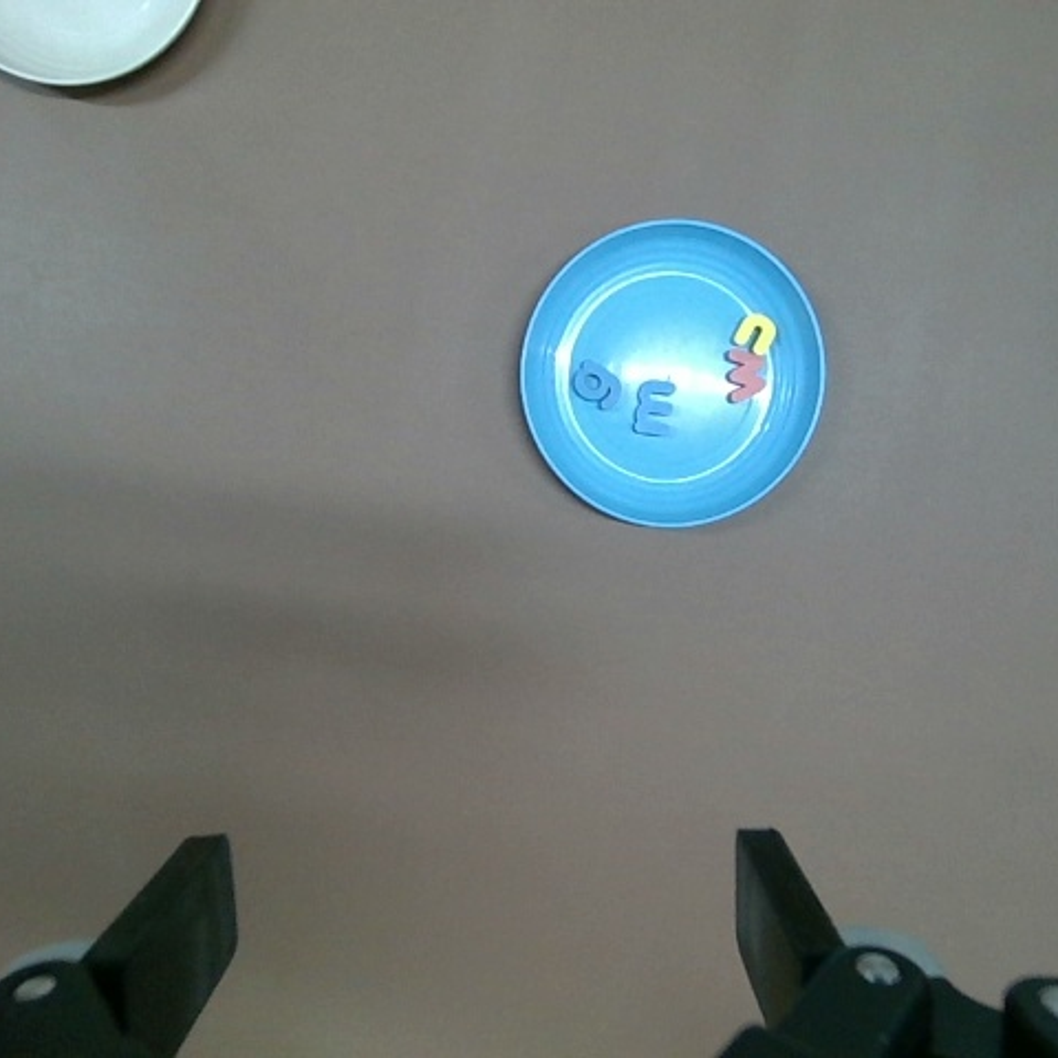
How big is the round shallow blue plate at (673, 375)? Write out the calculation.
Physical size ≈ 19.5 cm
Edges: (672, 221), (672, 525)
Size in pixels = 525 - 221 = 304 px
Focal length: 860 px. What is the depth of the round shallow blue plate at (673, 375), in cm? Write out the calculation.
Distance from the camera = focal length * physical size / size in pixels = 860 * 19.5 / 304 = 55.2 cm
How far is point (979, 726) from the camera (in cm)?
59.2
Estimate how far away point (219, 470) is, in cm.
58.6
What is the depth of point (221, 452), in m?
0.585
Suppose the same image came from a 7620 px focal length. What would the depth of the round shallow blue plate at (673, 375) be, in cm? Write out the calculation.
Distance from the camera = focal length * physical size / size in pixels = 7620 * 19.5 / 304 = 488.8 cm
